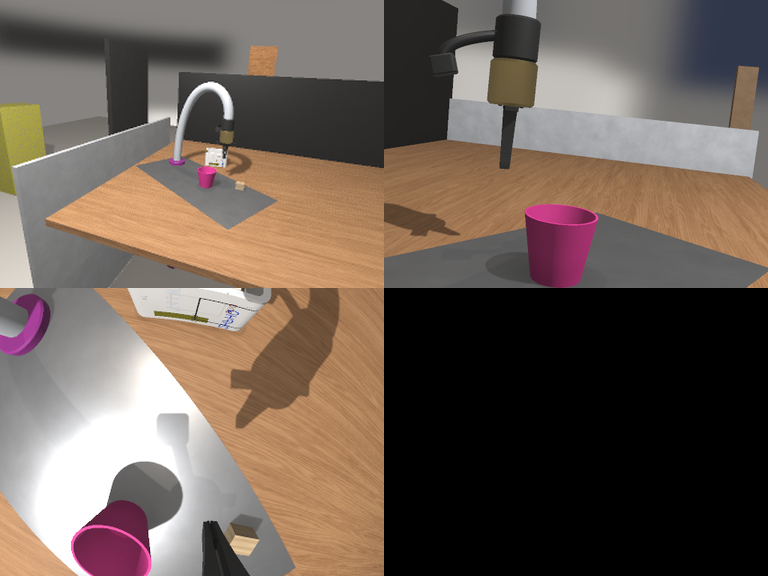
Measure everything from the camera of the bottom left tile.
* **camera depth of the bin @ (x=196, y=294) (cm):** 14.5
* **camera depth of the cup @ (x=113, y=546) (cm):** 21.3
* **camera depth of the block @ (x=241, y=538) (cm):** 22.2
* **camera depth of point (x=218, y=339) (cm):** 21.5
